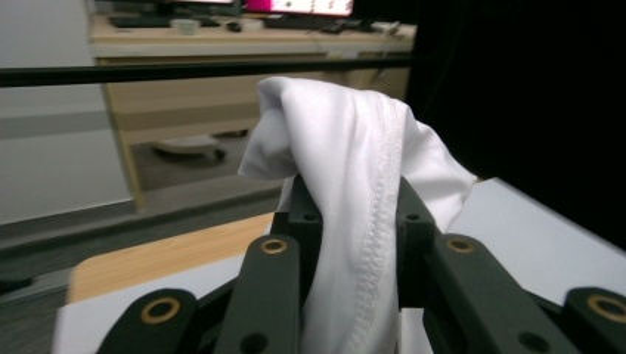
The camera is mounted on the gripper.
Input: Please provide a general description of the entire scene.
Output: A dark gripper holds a piece of white fabric with a visible seam above a surface that includes a white area and a wooden board. In the background stands a light wooden desk bearing computer equipment, including a screen with a pink display. The right side of the view is largely black.
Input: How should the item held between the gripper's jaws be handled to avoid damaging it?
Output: It should be held with gentle, steady pressure and moved slowly so that the fabric does not snag or stretch.
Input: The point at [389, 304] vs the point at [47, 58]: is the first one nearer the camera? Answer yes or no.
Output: yes
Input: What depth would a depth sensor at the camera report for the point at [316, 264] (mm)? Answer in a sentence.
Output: The camera is 83 mm from the point at [316, 264].
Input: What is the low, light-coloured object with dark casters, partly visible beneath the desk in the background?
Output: The base of a wheeled chair
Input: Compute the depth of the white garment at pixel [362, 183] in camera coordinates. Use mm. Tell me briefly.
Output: Depth: 88 mm.
